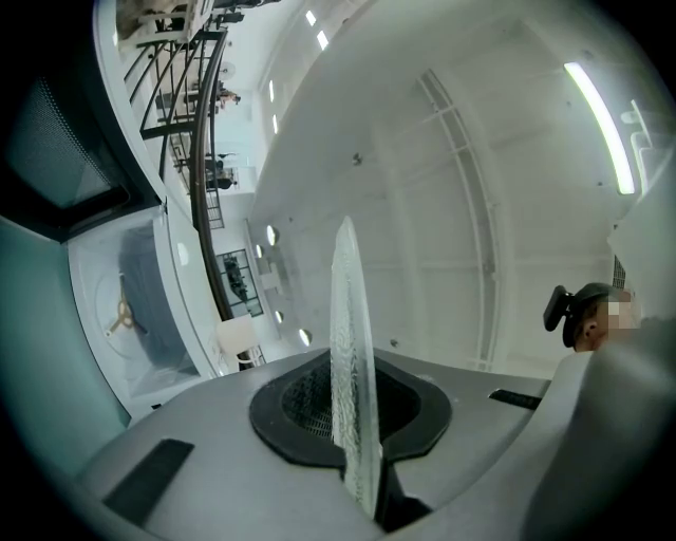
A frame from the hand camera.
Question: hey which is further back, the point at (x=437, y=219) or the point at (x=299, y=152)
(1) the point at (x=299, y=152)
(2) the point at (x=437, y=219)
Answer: 1

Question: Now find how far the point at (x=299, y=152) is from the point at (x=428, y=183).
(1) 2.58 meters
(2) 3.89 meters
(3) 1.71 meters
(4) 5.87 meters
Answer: 1

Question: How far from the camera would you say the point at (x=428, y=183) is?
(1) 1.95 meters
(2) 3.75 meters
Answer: 1

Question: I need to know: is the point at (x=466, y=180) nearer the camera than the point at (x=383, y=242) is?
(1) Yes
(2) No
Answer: 1

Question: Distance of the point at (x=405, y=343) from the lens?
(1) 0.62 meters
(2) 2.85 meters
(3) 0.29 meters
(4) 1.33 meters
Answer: 2

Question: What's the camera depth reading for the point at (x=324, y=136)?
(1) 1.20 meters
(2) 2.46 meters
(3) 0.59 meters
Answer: 2

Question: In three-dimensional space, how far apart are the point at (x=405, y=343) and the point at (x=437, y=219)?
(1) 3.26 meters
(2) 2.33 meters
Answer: 2

